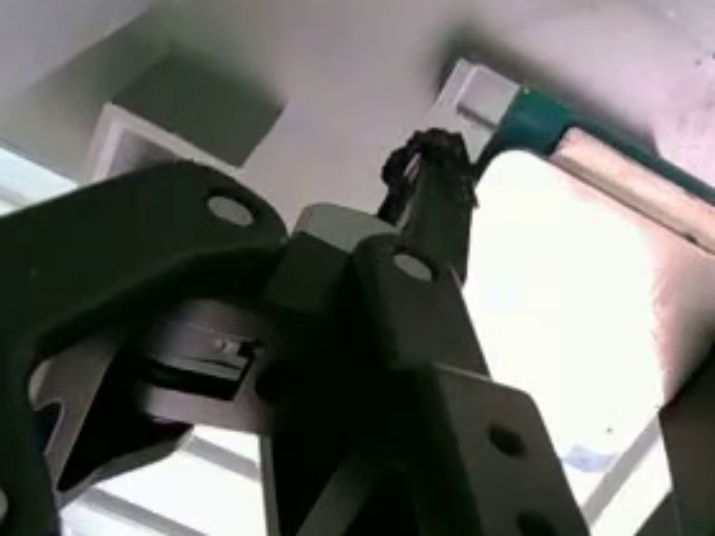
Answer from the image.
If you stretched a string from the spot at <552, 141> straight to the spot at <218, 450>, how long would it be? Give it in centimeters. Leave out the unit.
23.3
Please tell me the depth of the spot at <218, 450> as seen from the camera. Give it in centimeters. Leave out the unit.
34.5
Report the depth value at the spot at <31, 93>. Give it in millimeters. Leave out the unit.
290
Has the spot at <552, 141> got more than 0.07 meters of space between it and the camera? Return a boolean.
True
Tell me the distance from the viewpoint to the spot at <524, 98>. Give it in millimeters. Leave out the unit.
137
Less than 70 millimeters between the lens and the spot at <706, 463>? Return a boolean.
False
